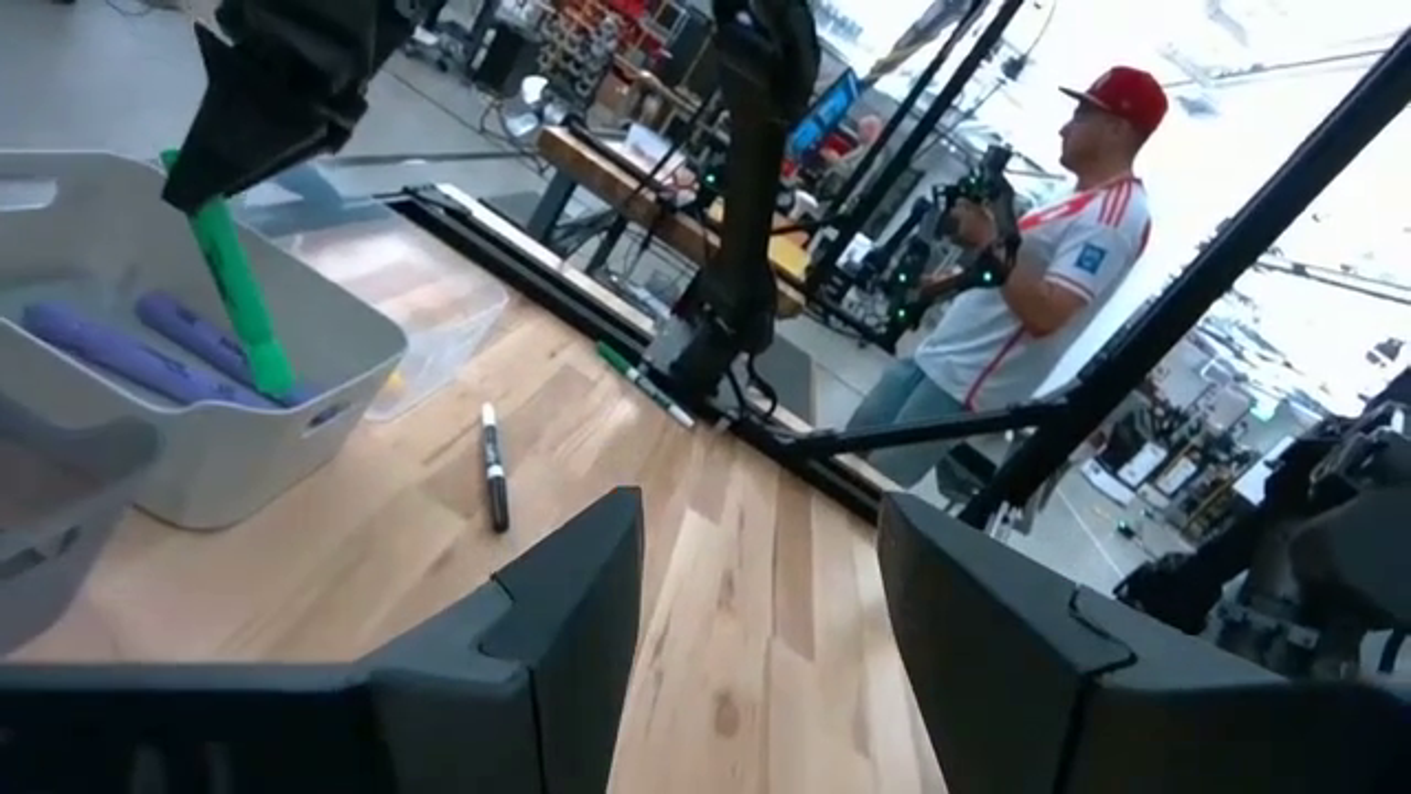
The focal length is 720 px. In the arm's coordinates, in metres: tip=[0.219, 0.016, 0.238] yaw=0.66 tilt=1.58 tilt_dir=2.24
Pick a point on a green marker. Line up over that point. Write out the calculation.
Green marker: at (239, 298)
Spot straight below the gripper: below the picture
Error right in the picture ~ -0.206 m
Error up in the picture ~ 0.266 m
Picture right, in the arm's axes = (cos(yaw), sin(yaw)) = (cos(0.66), sin(0.66)) = (0.790, 0.613)
Picture up, in the arm's axes = (-sin(yaw), cos(yaw)) = (-0.613, 0.790)
Move = error right * picture right + error up * picture up = -0.206 * (0.790, 0.613) + 0.266 * (-0.613, 0.790) = (-0.326, 0.084) m
Goal = tip + move = (0.219, 0.016) + (-0.326, 0.084) = (-0.107, 0.100) m
Length of the move = sqrt((-0.326)**2 + 0.084**2) = 0.337 m
Lined up to begin with (within 0.02 m)? 0.337 >= 0.02, so no
